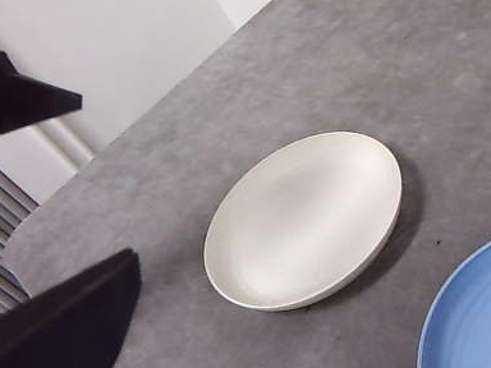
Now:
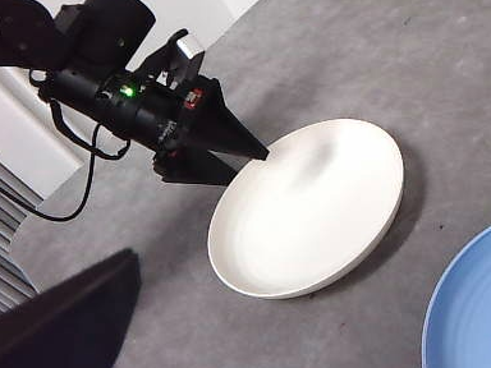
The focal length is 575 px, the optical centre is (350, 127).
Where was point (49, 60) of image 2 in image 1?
moved
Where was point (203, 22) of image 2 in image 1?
[204, 31]
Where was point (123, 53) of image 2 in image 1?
moved
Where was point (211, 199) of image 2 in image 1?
[208, 209]
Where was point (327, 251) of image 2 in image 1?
[324, 264]
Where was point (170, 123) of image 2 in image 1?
moved
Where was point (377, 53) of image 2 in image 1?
[377, 66]
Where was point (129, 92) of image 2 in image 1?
moved
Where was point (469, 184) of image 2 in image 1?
[467, 200]
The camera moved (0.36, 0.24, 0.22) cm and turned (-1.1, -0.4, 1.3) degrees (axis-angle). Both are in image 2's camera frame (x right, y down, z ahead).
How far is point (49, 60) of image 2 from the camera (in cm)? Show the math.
Match in image 1: it moved, so can't triangulate
Depth ≈ 45.4 cm
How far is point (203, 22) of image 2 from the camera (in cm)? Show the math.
Match in image 1: (204, 31)
Lens distortion: small
With the camera's turn undone = (204, 31) rotated by (1.1, 0.4, -1.3) degrees = (206, 23)
Disparity in x = 206 - 203 = 3 px, too small to triangulate
Depth ≈ 146.9 cm
